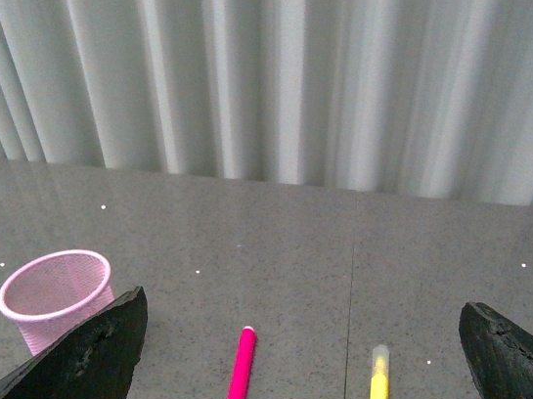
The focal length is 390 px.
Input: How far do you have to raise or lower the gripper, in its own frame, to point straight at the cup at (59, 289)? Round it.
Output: 17 centimetres down
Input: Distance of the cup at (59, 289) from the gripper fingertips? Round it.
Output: 34 centimetres
